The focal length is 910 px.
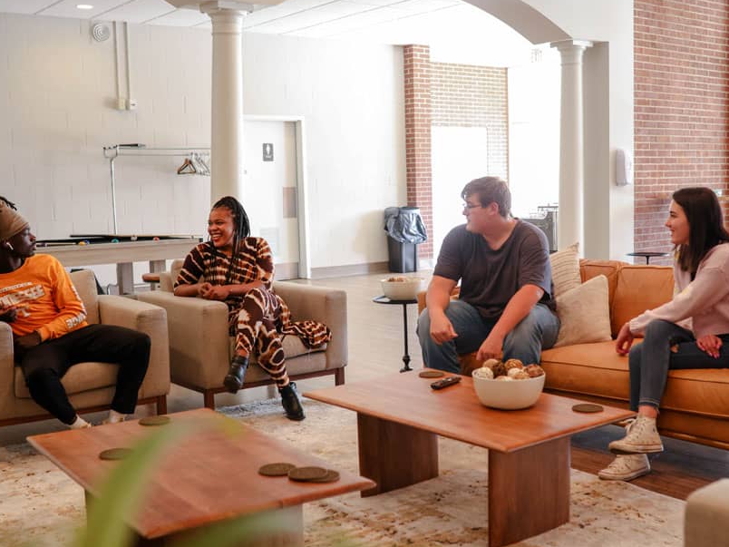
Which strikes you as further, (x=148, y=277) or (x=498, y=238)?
(x=148, y=277)

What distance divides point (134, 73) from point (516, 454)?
25.9 ft

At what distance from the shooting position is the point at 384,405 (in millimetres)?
3147

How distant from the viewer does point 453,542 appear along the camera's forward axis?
9.32ft

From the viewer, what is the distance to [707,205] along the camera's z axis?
11.3 feet

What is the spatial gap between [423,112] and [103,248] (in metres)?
6.16

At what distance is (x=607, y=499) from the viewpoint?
3.16 metres

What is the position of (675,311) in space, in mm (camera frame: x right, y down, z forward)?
(1194, 146, 3446)

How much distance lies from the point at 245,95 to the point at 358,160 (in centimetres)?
174

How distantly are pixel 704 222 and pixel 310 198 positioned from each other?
312 inches

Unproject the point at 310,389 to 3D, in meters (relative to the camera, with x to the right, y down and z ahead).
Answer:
(-0.31, 0.67, 5.25)

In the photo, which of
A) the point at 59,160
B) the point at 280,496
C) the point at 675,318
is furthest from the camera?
the point at 59,160

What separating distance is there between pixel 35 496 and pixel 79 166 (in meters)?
6.49

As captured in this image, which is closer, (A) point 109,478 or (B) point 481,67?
(A) point 109,478

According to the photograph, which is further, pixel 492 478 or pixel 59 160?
pixel 59 160

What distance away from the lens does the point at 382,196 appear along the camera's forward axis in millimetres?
11727

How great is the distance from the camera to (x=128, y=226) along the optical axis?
382 inches

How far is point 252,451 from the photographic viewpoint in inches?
106

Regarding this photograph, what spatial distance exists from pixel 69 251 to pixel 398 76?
248 inches

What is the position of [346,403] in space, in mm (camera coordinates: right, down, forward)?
(-62, 459, 3212)

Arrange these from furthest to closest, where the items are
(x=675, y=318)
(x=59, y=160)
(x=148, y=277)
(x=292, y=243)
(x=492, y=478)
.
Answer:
(x=292, y=243) → (x=59, y=160) → (x=148, y=277) → (x=675, y=318) → (x=492, y=478)

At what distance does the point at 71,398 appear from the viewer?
4.01 metres

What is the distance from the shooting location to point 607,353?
152 inches
